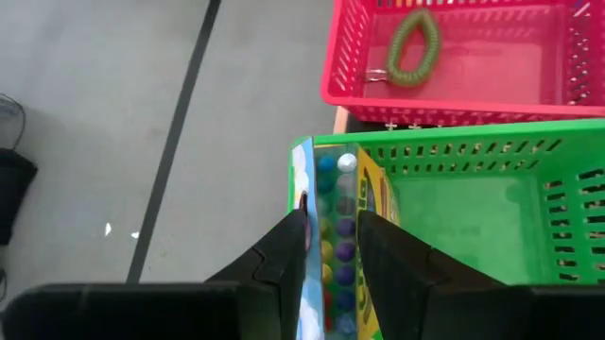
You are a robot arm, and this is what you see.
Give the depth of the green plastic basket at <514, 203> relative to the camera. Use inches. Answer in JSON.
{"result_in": 7.2}

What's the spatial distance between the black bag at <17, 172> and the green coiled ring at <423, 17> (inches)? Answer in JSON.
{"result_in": 85.8}

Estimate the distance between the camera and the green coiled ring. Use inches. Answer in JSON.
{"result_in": 8.4}

